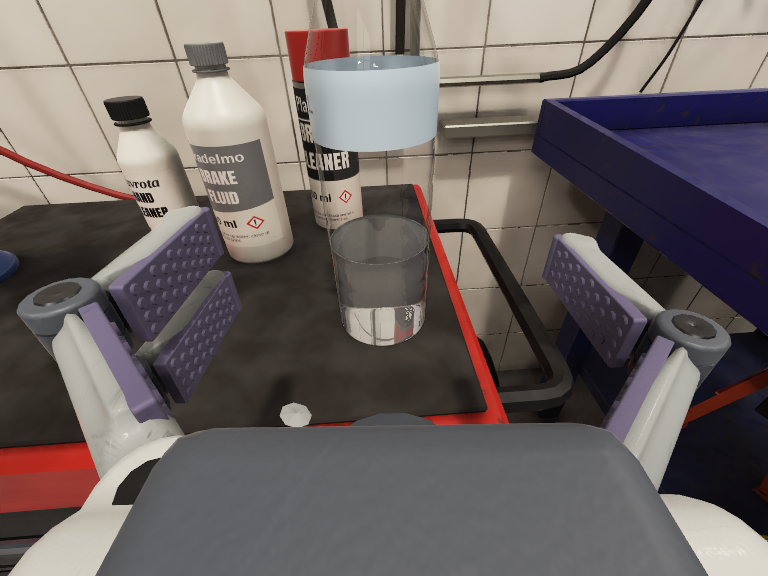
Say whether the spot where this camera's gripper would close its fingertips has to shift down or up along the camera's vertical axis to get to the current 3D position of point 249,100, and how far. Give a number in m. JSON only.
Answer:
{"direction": "up", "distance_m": 0.167}

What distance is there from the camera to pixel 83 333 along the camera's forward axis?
0.068 metres

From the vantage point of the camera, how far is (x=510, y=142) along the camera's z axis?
31.05 inches

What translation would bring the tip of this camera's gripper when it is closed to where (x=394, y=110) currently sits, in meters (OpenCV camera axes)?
(0.004, -0.083, 0.053)

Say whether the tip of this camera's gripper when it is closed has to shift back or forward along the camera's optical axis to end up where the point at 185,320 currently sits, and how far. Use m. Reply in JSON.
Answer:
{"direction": "back", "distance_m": 0.022}

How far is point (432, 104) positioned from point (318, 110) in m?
0.065

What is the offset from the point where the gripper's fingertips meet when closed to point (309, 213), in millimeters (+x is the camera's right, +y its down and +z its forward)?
(-110, -98, 380)

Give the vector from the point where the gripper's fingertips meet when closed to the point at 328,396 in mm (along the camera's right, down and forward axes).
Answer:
(-43, 93, 131)

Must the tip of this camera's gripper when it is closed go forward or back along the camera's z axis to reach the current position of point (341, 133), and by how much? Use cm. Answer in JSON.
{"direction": "forward", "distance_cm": 6.2}

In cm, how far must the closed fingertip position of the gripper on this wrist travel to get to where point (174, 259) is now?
6.9

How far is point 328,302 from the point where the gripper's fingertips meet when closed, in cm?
22.7

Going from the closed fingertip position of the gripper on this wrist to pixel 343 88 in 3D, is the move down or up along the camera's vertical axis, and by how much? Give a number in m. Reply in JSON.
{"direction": "up", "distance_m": 0.091}

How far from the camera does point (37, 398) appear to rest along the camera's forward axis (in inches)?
10.68

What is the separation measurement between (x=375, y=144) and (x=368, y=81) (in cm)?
3.1

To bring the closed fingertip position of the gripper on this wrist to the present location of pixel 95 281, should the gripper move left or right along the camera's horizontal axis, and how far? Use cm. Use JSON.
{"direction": "left", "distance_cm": 6.9}

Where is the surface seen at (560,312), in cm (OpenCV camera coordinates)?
(57.1, 7.9, 112.9)

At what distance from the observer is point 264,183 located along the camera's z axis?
1.187ft

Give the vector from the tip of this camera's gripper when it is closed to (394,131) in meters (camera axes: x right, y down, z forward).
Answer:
(0.005, -0.075, 0.060)

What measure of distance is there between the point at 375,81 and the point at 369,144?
0.101ft

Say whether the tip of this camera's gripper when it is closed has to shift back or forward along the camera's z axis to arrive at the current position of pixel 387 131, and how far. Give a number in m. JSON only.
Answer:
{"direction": "forward", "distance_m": 0.059}
